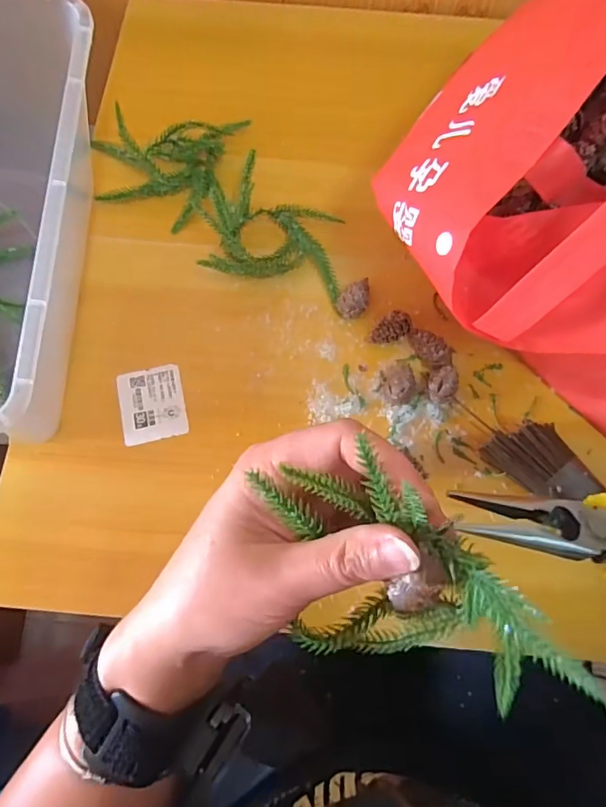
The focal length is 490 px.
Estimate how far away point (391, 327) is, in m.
0.38
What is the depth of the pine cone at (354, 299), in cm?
39.6
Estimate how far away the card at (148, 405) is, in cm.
38.1
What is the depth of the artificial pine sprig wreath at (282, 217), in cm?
40.1
